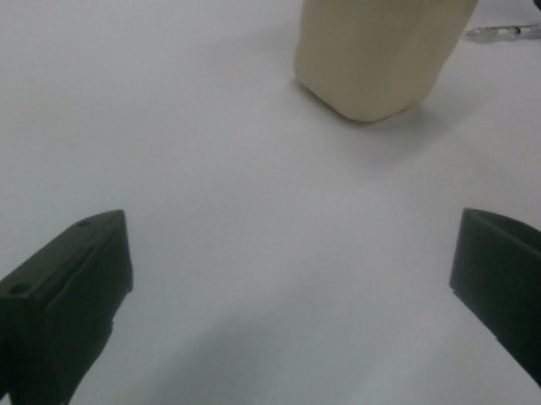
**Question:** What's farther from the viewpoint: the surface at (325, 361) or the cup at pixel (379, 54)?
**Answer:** the cup at pixel (379, 54)

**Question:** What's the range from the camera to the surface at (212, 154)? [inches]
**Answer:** approx. 8in

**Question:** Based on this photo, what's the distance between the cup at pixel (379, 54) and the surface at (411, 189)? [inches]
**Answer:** approx. 3in

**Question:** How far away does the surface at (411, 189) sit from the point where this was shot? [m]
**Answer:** approx. 0.21m

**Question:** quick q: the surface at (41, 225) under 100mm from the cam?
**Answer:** no

